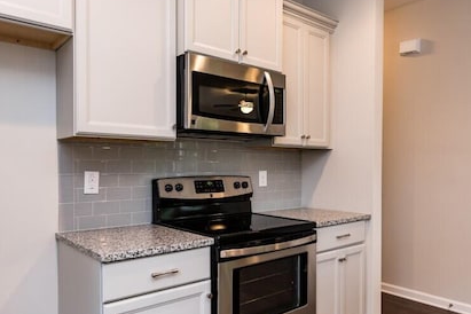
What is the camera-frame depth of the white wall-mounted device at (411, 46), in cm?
343.8
